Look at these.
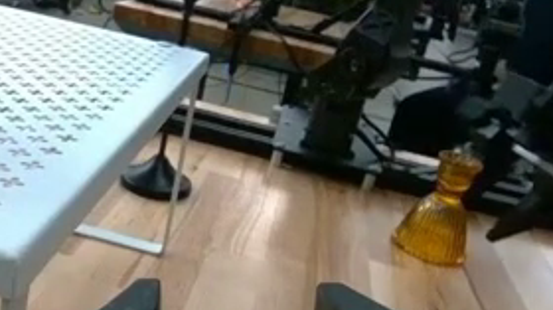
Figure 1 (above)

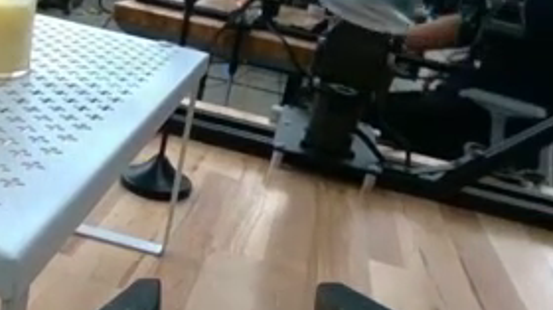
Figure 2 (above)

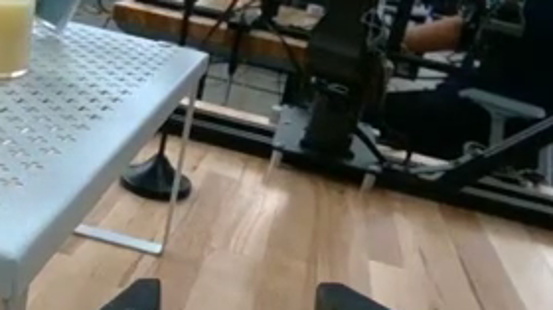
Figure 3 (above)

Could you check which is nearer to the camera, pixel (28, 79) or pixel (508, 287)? Pixel (28, 79).
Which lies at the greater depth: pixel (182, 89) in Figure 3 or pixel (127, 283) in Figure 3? Pixel (127, 283) in Figure 3.
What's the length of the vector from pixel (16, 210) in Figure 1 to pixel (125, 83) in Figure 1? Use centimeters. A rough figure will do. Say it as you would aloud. Seventeen centimetres.
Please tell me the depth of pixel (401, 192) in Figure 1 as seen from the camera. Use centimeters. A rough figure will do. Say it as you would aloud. Eighty-three centimetres.
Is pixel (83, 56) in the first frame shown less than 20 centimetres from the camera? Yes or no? No.
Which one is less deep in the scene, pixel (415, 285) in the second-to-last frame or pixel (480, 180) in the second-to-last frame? Pixel (415, 285) in the second-to-last frame.
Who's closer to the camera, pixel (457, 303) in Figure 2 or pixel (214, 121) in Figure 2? Pixel (457, 303) in Figure 2.
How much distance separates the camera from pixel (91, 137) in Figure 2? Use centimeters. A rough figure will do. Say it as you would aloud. Twenty-five centimetres.
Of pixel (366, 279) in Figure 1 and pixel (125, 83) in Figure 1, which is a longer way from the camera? Pixel (366, 279) in Figure 1.
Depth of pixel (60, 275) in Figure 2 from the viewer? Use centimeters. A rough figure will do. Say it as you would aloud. Forty-three centimetres.
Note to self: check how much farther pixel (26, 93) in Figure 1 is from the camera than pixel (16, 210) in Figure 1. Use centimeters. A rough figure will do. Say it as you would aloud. Eleven centimetres.
